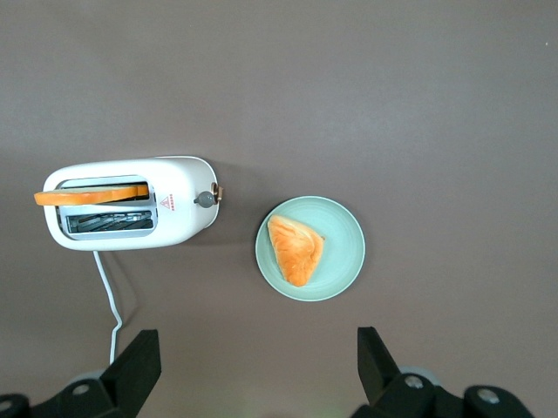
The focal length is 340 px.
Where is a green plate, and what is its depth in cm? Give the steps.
Pixel: (344, 252)
Edges: (272, 210), (348, 286)
Apparent size = √((348 - 272)² + (286 - 210)²) = 107 px
True size ≈ 20.3 cm
Depth = focal length · true size / apparent size = 340 · 20.3 / 107 = 64.5 cm
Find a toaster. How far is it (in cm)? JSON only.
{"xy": [179, 228], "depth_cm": 48.1}
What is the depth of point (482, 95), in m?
0.584
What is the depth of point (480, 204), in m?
0.612
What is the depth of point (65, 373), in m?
0.704
